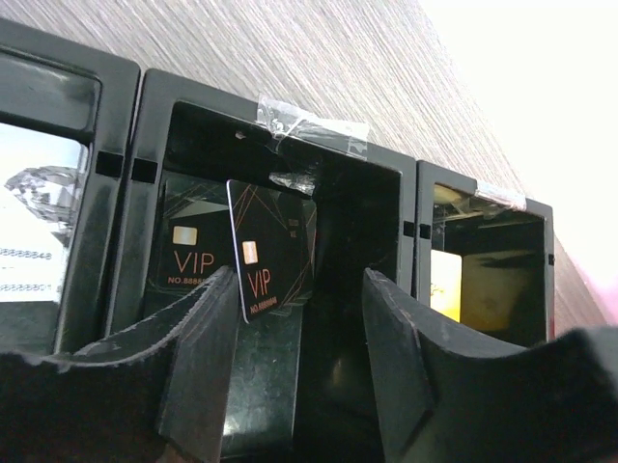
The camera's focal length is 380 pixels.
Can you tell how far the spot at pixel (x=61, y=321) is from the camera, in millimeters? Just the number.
103
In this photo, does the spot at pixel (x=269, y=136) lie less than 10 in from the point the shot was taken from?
yes
